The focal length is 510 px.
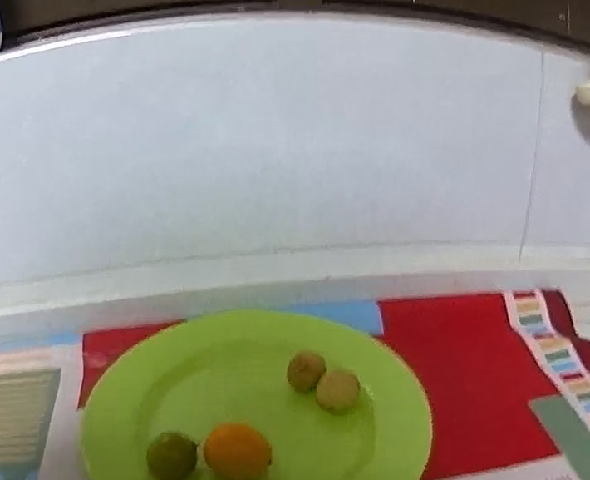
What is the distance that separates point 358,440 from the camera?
29.4cm

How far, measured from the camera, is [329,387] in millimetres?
317

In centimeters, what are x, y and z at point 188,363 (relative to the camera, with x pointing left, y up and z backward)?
(7.7, -8.8, -35.5)

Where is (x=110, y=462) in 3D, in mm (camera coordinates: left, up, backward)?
(104, -124, -256)

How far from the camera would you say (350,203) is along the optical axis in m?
0.412

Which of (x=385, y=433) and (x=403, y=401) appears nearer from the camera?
(x=385, y=433)

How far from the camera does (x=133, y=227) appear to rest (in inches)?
15.04

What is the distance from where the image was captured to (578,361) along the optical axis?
15.29 inches

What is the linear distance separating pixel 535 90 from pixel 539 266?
164mm

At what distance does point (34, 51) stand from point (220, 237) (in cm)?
20.1

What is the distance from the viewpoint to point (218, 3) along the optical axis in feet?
1.293

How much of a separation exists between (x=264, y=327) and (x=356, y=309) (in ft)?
0.265

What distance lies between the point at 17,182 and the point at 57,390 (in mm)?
163

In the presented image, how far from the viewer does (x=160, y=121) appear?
0.357 metres

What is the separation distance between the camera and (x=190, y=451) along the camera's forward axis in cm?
25.9

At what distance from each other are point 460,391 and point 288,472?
5.89 inches

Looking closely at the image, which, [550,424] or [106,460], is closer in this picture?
[106,460]

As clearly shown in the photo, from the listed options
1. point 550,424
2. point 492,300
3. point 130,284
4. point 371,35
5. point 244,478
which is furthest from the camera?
point 492,300

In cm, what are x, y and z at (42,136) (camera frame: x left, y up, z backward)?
(17.6, 8.5, -33.8)

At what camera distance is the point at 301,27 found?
1.153ft

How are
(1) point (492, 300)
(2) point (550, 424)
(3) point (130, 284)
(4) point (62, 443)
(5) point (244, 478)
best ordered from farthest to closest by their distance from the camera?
(1) point (492, 300) → (3) point (130, 284) → (2) point (550, 424) → (4) point (62, 443) → (5) point (244, 478)

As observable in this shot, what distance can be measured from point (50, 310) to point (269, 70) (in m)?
0.252
